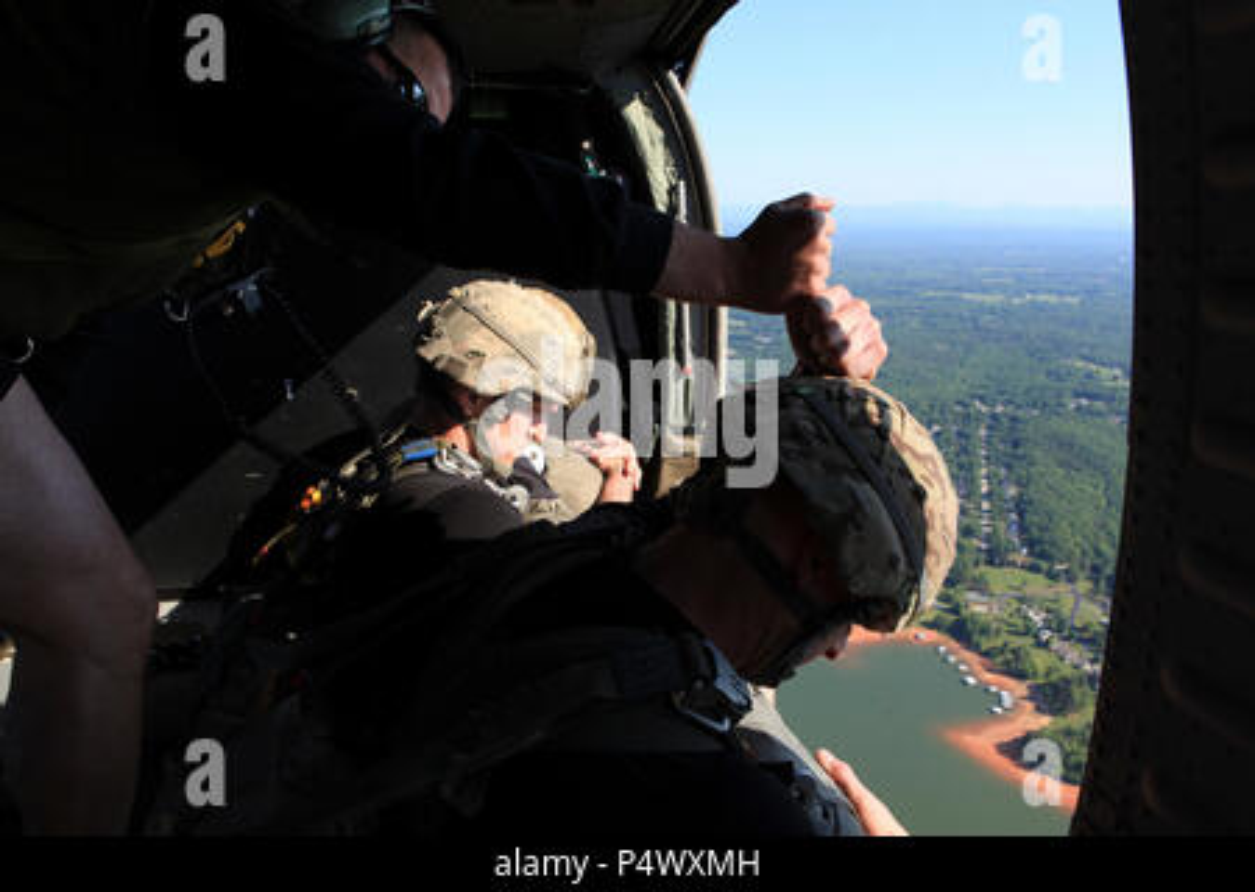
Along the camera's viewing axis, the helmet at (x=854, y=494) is 102.1 centimetres out.
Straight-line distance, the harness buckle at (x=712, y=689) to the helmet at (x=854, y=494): 22.8 centimetres.
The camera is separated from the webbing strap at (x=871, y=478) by 103.3 centimetres.
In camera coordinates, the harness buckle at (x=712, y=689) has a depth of 94.1 centimetres.
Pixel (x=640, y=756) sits 92.3 centimetres from the camera.
